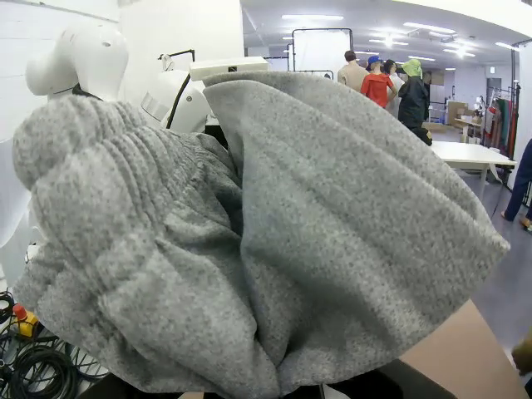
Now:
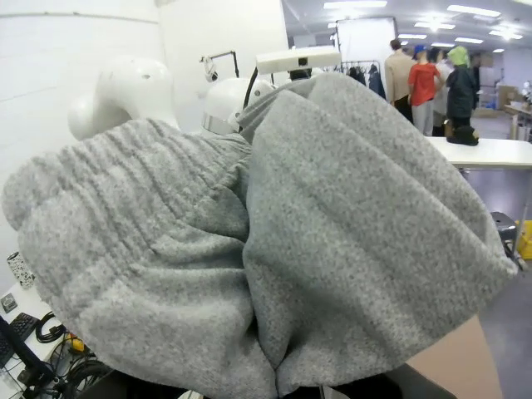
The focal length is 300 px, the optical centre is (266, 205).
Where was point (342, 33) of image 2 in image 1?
[297, 43]
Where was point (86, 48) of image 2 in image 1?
[47, 40]
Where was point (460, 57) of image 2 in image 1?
[413, 69]
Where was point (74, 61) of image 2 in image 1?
[34, 51]
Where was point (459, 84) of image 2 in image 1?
[411, 95]
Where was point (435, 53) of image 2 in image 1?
[389, 65]
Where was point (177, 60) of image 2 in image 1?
[133, 61]
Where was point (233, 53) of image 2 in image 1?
[192, 52]
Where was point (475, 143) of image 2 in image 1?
[429, 143]
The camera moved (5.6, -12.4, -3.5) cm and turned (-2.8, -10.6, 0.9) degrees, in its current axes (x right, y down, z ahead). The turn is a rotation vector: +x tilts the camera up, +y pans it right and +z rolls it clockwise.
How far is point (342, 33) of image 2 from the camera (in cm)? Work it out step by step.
Match in image 1: (297, 43)
Lens distortion: too large to triangulate
Estimated depth ~ 399.8 cm
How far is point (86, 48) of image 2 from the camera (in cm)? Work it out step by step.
Match in image 1: (47, 40)
Lens distortion: too large to triangulate
Estimated depth ~ 263.6 cm
